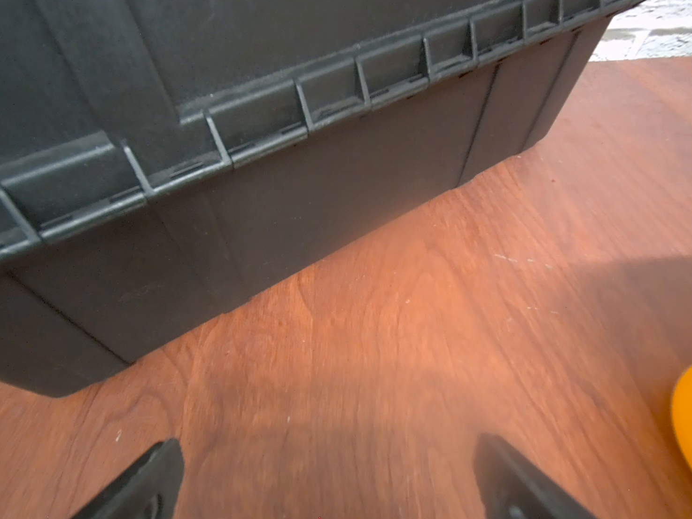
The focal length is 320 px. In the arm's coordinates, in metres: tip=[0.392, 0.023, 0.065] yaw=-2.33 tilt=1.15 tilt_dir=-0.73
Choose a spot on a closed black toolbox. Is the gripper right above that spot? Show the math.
Closed black toolbox: pixel (228, 125)
Going straight down, the gripper lands at: (341, 476)
Offset right in the picture ≈ -0.030 m
Offset up in the picture ≈ 0.079 m
Picture right, in the arm's axes = (cos(yaw), sin(yaw)) = (cos(-2.33), sin(-2.33)) = (-0.688, -0.725)
Picture up, in the arm's axes = (-sin(yaw), cos(yaw)) = (0.725, -0.688)
Move = offset right × picture right + offset up × picture up = -0.030 × (-0.688, -0.725) + 0.079 × (0.725, -0.688) = (0.078, -0.033) m
New position = tip + move = (0.392, 0.023) + (0.078, -0.033) = (0.470, -0.010) m
Distance to move = √(0.078² + (-0.033)²) = 0.085 m
Lined up (within 0.02 m)? 0.085 ≥ 0.02, so no
